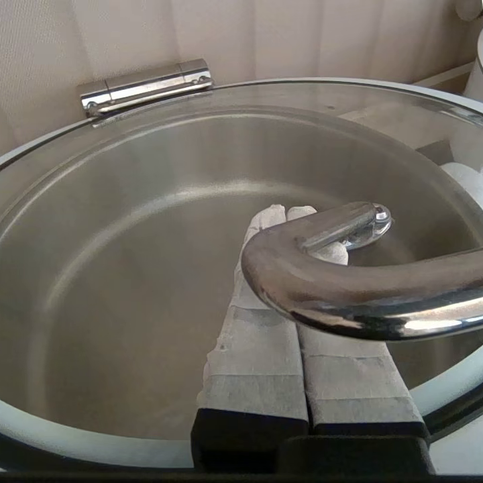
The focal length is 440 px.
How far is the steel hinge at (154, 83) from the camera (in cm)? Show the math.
True size ≈ 11.3 cm
Endpoints: (81, 102), (209, 70)
Apparent size = √((209 − 81)² + (102 − 70)²) = 132 px
Distance from the camera = focal length × true size / apparent size = 440 × 11.3 / 132 = 37.7 cm
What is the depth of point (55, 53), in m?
0.342
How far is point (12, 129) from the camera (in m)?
0.365
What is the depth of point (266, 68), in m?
0.433
